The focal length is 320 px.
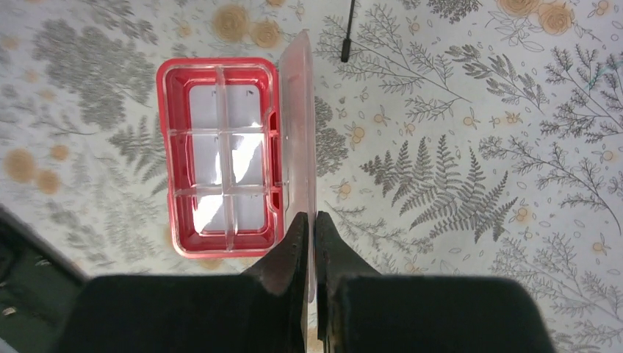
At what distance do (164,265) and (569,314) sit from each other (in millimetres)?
433

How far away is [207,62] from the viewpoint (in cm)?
17.3

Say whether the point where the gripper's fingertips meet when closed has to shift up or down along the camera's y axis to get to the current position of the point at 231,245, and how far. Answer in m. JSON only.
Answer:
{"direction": "down", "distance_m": 0.022}

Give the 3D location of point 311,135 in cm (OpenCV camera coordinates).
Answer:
(-0.1, -1.8, 12.8)

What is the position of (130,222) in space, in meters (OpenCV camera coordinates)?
(-0.212, 0.049, 0.363)

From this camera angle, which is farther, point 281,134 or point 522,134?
point 522,134

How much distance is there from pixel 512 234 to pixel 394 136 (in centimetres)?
15.5

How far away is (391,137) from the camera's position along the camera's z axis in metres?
0.33

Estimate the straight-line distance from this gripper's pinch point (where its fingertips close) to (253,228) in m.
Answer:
0.06

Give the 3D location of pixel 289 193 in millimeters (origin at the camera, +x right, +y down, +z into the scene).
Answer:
(-14, 8, 177)

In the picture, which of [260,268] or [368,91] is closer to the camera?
[260,268]

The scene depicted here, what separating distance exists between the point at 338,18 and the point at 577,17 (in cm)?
22.7

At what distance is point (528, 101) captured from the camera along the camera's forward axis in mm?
308

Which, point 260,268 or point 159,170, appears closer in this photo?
point 260,268

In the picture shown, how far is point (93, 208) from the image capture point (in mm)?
367

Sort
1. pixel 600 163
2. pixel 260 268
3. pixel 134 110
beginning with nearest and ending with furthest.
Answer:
pixel 260 268 < pixel 600 163 < pixel 134 110

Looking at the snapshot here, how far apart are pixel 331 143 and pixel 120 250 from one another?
0.27 meters

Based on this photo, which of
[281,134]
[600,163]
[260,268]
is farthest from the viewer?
[600,163]

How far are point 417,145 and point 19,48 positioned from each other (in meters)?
0.46

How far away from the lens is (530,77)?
307 millimetres

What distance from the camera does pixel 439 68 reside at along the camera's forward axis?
0.32 metres

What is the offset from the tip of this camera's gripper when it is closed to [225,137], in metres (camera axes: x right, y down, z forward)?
(-0.051, -0.043, 0.036)

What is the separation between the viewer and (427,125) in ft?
1.05

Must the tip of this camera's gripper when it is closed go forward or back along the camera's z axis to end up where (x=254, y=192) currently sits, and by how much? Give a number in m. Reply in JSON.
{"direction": "forward", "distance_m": 0.040}

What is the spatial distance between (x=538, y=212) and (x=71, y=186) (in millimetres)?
512

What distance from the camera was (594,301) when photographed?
0.31 m

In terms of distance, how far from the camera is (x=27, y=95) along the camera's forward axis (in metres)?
0.37
